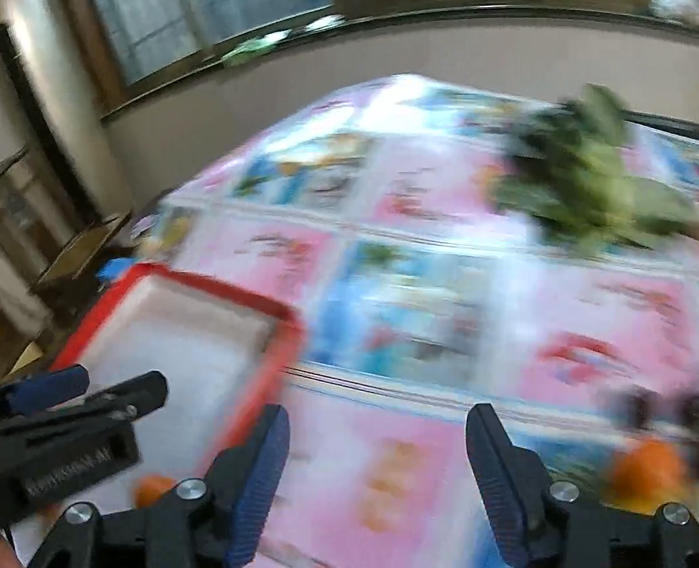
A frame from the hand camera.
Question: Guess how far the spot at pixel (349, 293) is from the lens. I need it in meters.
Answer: 0.289 meters.

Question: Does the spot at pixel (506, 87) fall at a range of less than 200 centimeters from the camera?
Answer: yep

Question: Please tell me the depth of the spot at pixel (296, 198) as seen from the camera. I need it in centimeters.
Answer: 35.4 centimeters.

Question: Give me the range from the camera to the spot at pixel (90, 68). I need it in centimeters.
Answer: Around 136.9 centimeters.

